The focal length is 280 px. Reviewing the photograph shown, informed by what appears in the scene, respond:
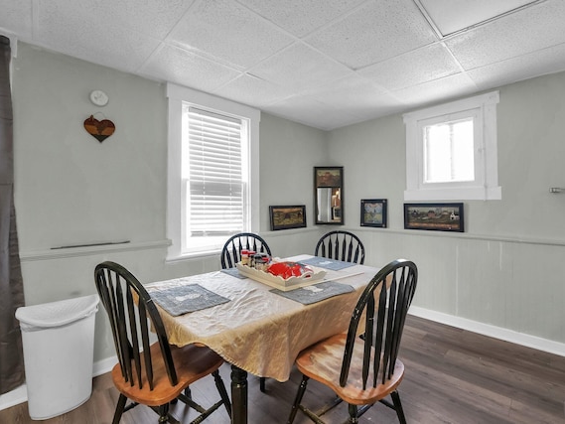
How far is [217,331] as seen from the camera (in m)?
1.20

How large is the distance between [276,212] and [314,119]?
1.34 meters

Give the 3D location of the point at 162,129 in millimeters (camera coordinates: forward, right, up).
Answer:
(2577, -1092, 750)

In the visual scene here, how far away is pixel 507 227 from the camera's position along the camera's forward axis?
267 cm

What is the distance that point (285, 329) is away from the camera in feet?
4.37

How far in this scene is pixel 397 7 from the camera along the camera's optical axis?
1.59 m

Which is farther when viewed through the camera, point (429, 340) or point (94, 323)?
point (429, 340)

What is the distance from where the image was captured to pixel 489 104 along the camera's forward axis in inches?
108

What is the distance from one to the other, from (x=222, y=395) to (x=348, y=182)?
3.02 meters

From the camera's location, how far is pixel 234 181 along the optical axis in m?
3.14

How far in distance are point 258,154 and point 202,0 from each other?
6.00ft

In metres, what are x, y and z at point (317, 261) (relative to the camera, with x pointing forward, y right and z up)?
(2.47, 0.31, -0.43)

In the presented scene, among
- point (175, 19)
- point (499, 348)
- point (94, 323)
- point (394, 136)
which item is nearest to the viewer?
point (175, 19)

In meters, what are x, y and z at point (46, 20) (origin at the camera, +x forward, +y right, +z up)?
(1.72, -1.43, 1.16)

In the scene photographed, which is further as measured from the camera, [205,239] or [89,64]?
[205,239]

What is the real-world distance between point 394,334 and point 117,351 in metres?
1.28

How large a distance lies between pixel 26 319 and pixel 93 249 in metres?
0.61

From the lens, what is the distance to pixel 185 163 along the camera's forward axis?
2.75m

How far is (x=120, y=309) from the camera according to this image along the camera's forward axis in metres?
1.28

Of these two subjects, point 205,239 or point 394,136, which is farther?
point 394,136

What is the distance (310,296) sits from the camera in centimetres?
158

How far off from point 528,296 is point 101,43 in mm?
4033

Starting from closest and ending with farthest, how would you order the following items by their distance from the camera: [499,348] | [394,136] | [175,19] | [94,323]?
[175,19] < [94,323] < [499,348] < [394,136]
